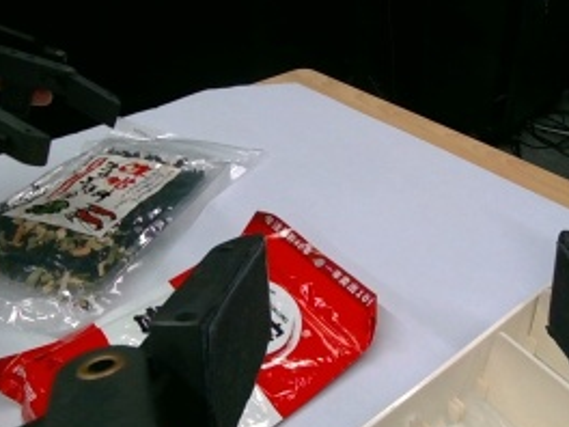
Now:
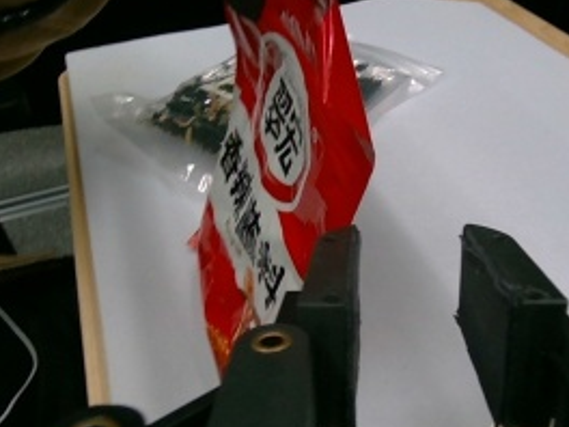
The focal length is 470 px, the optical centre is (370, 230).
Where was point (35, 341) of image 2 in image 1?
out of view
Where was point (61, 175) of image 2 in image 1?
out of view
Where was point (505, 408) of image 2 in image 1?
on the gripper
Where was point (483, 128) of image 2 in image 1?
[305, 198]
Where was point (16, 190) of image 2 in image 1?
out of view
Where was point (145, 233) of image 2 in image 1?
out of view
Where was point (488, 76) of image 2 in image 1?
[307, 149]
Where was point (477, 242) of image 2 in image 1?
on the gripper
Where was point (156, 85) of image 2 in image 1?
out of view
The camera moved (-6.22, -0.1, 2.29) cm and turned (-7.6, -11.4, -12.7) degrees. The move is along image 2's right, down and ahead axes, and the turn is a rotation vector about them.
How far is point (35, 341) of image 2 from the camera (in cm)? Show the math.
Match in image 1: out of view, so can't triangulate
Depth by eye: about 33.1 cm
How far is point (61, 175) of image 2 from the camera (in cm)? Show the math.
Match in image 1: out of view, so can't triangulate
Depth by eye: about 134.7 cm
